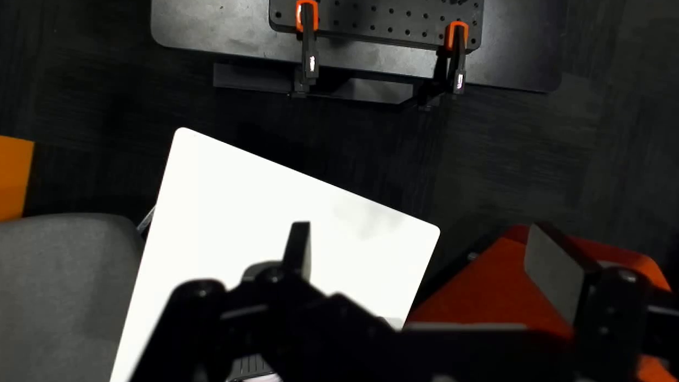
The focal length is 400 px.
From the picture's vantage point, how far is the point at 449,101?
4.870ft

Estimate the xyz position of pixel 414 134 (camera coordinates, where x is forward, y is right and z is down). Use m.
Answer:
(1.466, 0.273, -0.205)

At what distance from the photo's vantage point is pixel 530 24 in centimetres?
69.7

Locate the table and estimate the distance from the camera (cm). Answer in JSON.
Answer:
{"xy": [223, 201], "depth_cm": 61.7}

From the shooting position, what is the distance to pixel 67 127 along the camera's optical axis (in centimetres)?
120.8

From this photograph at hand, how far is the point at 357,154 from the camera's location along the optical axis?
1.424m

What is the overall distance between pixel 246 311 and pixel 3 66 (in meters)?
1.461

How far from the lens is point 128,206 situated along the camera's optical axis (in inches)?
49.60

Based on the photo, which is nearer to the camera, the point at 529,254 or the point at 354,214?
the point at 529,254

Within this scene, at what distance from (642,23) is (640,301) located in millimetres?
2057

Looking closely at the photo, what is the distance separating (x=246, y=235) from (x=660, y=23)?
1.947m

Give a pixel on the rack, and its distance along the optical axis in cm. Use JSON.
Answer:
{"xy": [249, 368], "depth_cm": 55.8}

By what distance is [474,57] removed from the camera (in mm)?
681

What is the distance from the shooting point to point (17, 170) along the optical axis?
1.163 metres

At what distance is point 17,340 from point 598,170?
1.952 m

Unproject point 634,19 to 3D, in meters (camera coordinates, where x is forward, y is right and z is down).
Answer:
(1.630, 1.197, -0.697)

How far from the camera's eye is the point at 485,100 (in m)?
1.516

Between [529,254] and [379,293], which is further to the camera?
[379,293]

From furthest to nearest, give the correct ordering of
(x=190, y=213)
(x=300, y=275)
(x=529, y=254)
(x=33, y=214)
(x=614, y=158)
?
1. (x=614, y=158)
2. (x=33, y=214)
3. (x=190, y=213)
4. (x=529, y=254)
5. (x=300, y=275)
